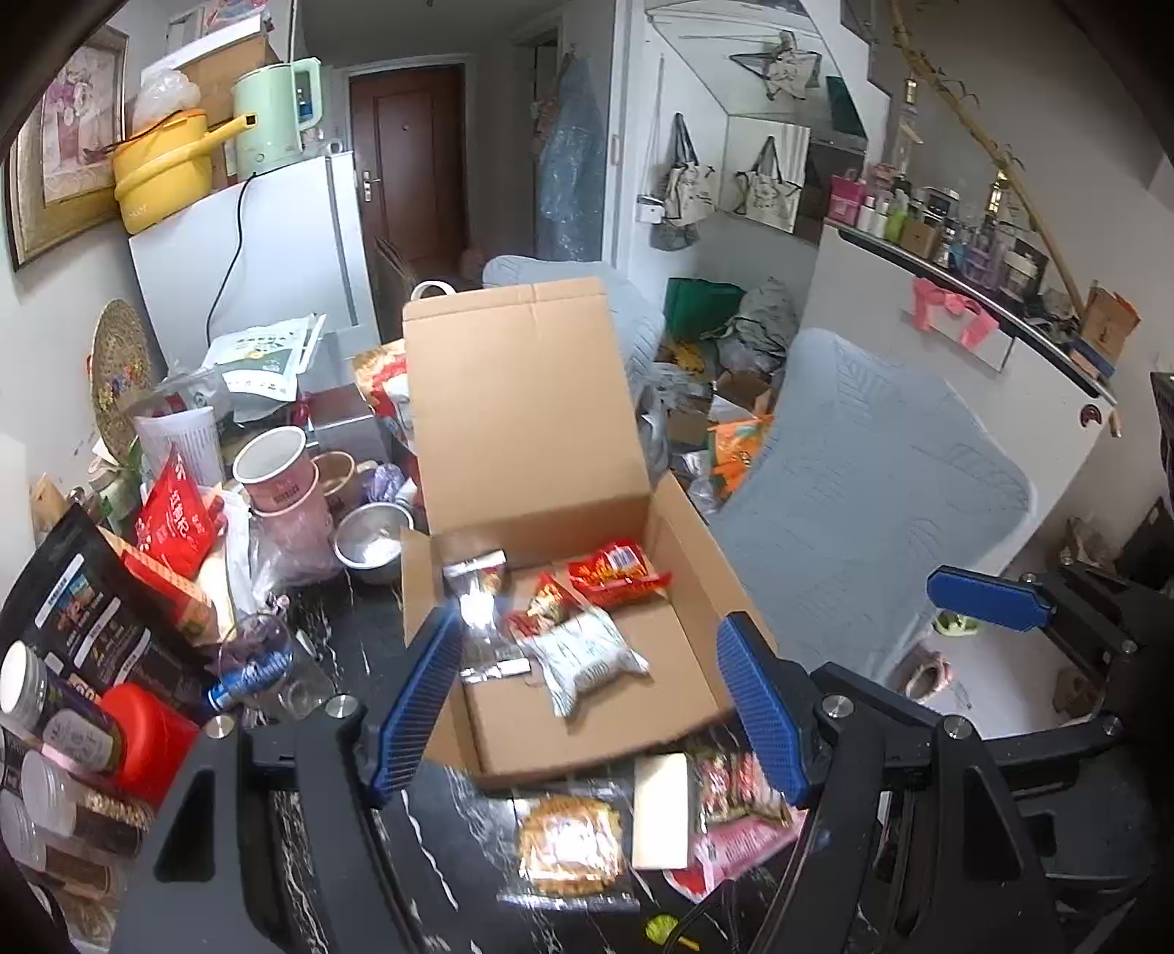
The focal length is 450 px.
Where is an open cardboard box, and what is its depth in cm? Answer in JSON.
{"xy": [690, 536], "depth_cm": 41.5}
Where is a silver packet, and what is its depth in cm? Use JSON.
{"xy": [477, 616], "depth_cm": 41.0}
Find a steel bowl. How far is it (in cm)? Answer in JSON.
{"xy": [370, 533], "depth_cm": 49.9}
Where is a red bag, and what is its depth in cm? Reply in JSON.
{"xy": [615, 568], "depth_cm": 49.2}
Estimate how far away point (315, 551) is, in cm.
40.9
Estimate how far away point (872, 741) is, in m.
0.06
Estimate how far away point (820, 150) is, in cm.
261.8
